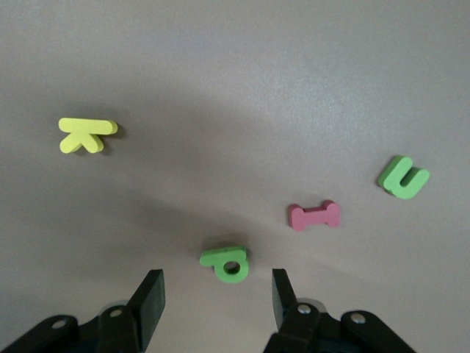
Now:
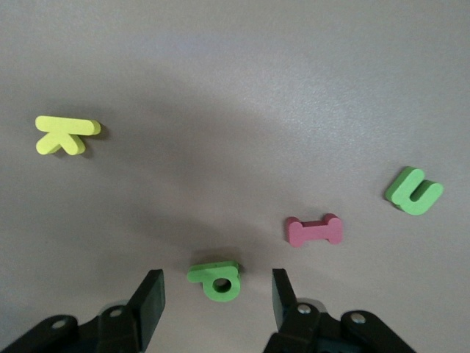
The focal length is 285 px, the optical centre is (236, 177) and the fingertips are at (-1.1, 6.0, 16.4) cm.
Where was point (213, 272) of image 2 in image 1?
[223, 256]
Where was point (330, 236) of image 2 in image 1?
[329, 220]
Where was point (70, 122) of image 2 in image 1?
[90, 123]
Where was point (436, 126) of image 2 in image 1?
[423, 118]
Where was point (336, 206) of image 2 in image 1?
[334, 193]
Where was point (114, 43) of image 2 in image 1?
[128, 49]
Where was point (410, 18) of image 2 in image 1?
[398, 19]
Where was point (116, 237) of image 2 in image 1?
[131, 228]
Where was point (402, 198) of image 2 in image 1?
[392, 184]
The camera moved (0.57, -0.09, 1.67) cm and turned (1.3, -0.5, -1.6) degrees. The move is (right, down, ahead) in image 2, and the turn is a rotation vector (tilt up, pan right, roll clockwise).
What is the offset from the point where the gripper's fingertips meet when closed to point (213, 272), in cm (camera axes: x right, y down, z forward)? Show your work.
Same point in image 1: (223, 256)
Lens distortion: small
Without the rotation = (223, 256) rotated by (-1.3, 0.5, 1.6) degrees = (223, 263)
Parallax in x = 223 - 213 = 10 px
Pixels from centre = 223 - 236 = -13 px
Depth = (focal length * move right - pixels from centre * move ahead) / parallax = (285 * 0.57 - (-13) * 1.67) / 10 = (162.45 - (-21.71)) / 10 = 184.16 / 10 = 18.4 cm
Right of the camera = (x - centre x) * depth / focal length = (213 - 236) * 18.4 / 285 = -1.5 cm
Down from the camera = (y - centre y) * depth / focal length = (272 - 177) * 18.4 / 285 = 6.1 cm
From the fingertips = (right, down, depth) - fingertips = (-1.5, 6.1, 18.4) - (-1.1, 6.0, 16.4) = (-0.4, 0.1, 2.0) cm
Between the fingers? no
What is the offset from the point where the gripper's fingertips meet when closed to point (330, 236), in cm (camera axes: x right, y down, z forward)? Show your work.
Same point in image 1: (329, 220)
Lens distortion: small
Without the rotation = (329, 220) rotated by (-1.3, 0.5, 1.6) degrees = (331, 229)
Parallax in y = 229 - 236 = -7 px, too small to triangulate
Estimated depth: about 16.9 cm
Right of the camera = (x - centre x) * depth / focal length = (330 - 236) * 16.9 / 285 = 5.6 cm
Down from the camera = (y - centre y) * depth / focal length = (236 - 177) * 16.9 / 285 = 3.5 cm
From the fingertips = (right, down, depth) - fingertips = (5.6, 3.5, 16.9) - (-1.1, 6.0, 16.4) = (6.7, -2.5, 0.5) cm
Between the fingers? no
